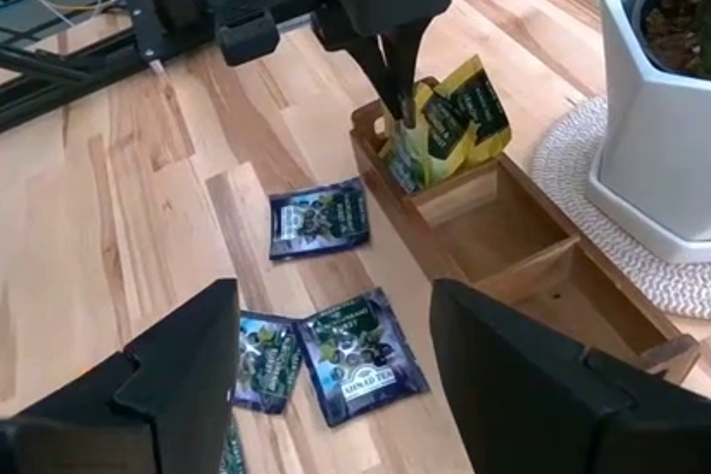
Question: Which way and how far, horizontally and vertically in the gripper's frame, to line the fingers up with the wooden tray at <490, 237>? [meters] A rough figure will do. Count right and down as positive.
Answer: [+0.12, +0.10]

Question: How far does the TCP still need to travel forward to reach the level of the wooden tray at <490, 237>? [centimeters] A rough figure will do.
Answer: 25

